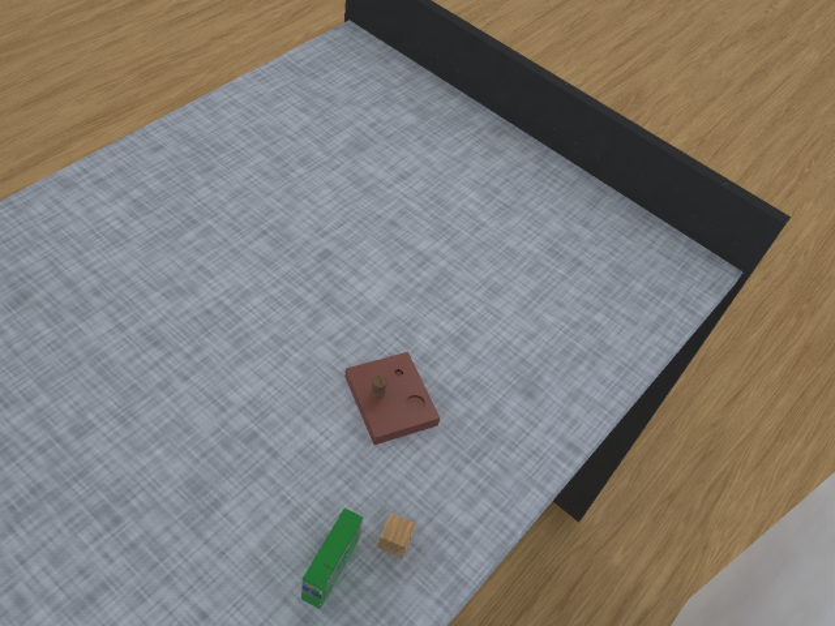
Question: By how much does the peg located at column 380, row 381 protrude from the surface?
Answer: ~2.7 cm.

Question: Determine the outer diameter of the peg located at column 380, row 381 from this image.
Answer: ~1.7 cm.

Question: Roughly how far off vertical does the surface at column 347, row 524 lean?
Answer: ~89 deg.

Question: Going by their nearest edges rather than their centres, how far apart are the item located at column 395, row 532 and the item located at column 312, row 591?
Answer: ~2.1 cm.

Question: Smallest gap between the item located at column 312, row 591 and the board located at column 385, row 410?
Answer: ~11.2 cm.

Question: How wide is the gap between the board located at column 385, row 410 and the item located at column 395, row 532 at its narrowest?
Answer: ~9.8 cm.

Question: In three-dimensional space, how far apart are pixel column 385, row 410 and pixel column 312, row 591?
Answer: ~23.6 cm.

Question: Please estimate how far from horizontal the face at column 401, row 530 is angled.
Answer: ~0 deg.

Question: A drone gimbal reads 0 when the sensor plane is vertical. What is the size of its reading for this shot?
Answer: ~52 deg.

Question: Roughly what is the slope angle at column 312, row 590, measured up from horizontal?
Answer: ~89 deg.

